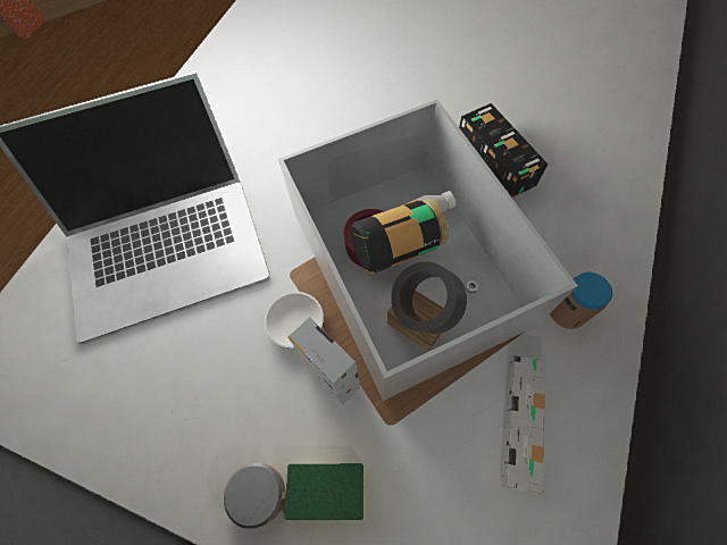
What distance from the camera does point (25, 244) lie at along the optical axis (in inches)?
63.56

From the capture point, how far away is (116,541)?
53.2cm

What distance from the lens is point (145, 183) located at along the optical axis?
2.777ft

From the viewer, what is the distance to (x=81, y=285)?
0.809 meters

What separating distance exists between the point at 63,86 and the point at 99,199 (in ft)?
5.179

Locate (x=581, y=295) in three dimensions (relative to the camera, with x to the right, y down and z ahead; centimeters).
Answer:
(33.4, 3.6, 67.1)

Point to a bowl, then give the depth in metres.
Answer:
[291,316], 0.779 metres

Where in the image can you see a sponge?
[325, 492]

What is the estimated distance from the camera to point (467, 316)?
2.527ft

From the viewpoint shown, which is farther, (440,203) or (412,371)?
(440,203)

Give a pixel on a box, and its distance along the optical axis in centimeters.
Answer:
(326, 360), 57.4 centimeters

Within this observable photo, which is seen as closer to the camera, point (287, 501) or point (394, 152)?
point (287, 501)

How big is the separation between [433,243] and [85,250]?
2.176ft

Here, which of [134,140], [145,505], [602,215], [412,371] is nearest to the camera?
[412,371]

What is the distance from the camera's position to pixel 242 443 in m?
0.693

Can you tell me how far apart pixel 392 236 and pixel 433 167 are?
0.995 ft

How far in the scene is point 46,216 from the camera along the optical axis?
1667 mm

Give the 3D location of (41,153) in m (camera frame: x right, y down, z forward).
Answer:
(-0.566, -0.209, 0.768)

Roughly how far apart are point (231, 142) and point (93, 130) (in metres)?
0.269

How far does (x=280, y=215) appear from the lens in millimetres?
878

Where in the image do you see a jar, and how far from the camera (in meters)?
[583,301], 0.668 meters
